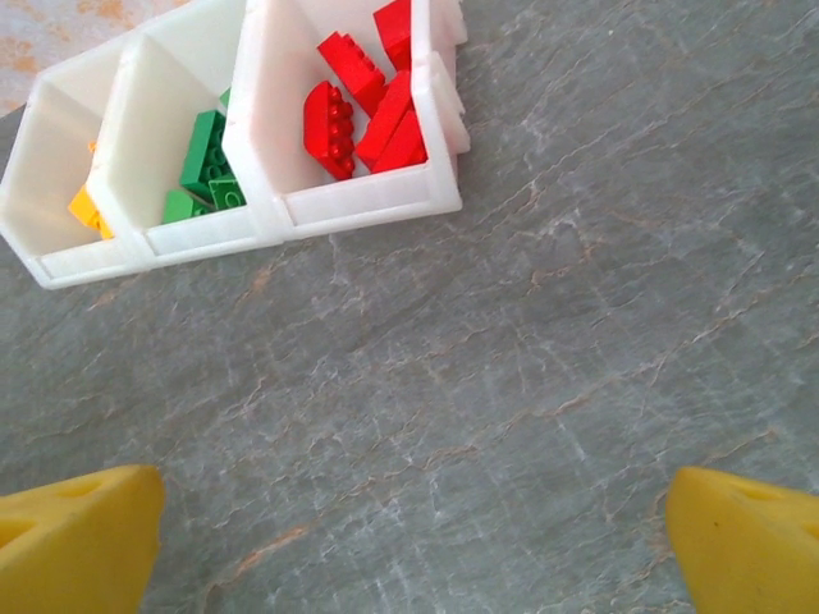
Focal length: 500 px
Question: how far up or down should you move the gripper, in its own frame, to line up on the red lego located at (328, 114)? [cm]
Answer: The gripper's vertical error to the red lego located at (328, 114), expressed in its own frame, is 4.1 centimetres up.

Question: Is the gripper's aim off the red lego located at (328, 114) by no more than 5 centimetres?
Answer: no

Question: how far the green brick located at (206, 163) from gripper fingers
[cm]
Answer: The green brick located at (206, 163) is located 34.5 centimetres from the end effector's fingertips.

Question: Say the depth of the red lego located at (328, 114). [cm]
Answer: The red lego located at (328, 114) has a depth from the camera of 32.3 centimetres.

